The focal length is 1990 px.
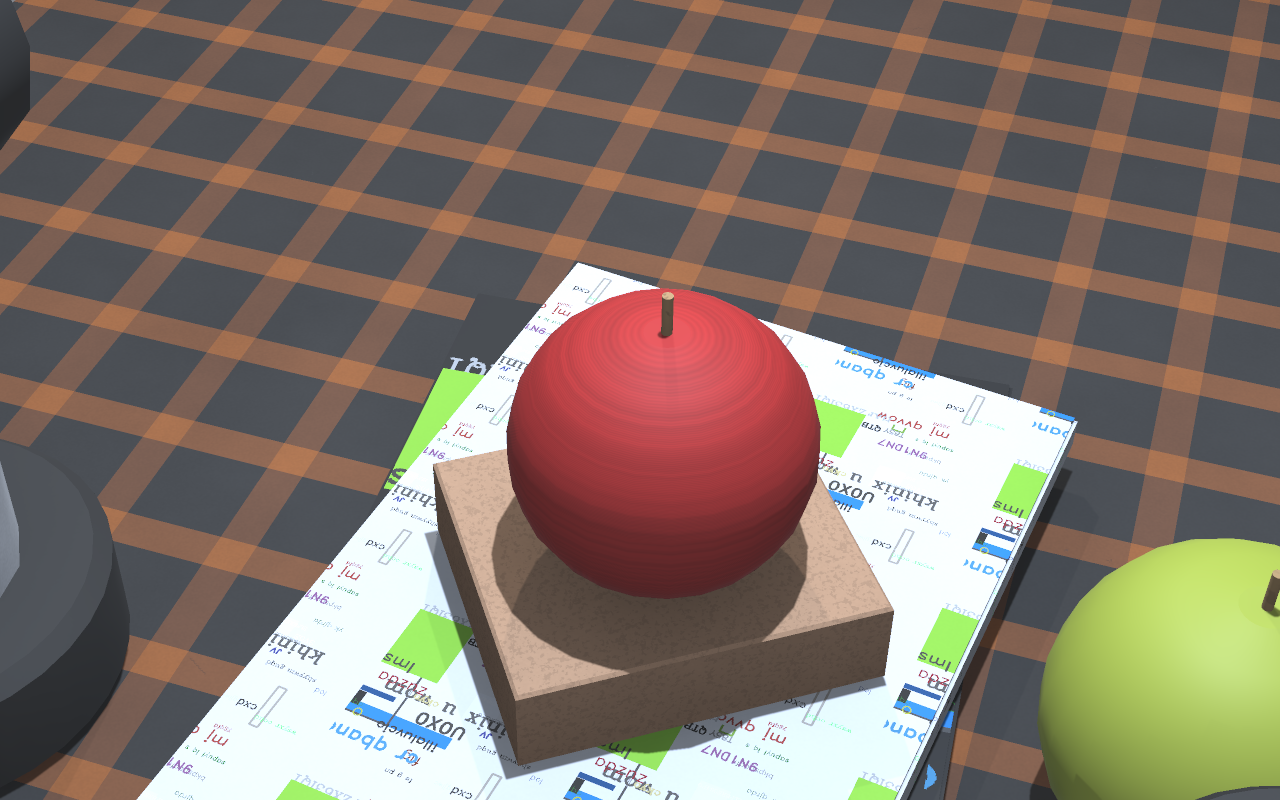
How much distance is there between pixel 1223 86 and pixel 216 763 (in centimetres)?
44.0

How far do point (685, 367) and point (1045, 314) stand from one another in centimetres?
22.1

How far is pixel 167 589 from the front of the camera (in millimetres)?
520

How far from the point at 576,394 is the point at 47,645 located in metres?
0.142

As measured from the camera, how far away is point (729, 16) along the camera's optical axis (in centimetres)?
73.6

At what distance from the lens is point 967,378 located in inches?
22.44

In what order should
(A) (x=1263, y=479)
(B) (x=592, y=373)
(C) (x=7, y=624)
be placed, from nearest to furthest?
(B) (x=592, y=373)
(C) (x=7, y=624)
(A) (x=1263, y=479)

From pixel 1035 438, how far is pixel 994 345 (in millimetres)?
66

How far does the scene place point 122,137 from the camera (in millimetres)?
672

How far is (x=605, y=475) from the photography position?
0.418 metres

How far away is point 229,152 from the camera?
0.667m

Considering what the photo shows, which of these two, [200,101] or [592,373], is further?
[200,101]

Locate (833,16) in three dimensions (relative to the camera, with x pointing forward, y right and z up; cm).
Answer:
(73.7, 7.2, 14.2)

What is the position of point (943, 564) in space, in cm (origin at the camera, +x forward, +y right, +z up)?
(50.3, 7.7, -4.2)

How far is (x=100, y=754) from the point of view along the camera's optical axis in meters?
0.480

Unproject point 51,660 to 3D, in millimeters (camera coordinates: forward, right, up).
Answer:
(461, -137, -60)

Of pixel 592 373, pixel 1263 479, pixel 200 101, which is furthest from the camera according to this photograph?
pixel 200 101

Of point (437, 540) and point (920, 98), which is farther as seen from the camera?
point (920, 98)

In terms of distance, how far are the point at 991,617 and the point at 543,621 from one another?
121 millimetres

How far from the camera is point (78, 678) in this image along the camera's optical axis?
1.549 feet

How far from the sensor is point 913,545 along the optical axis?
1.665 ft

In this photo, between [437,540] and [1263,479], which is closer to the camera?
[437,540]

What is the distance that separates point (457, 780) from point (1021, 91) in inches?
14.30
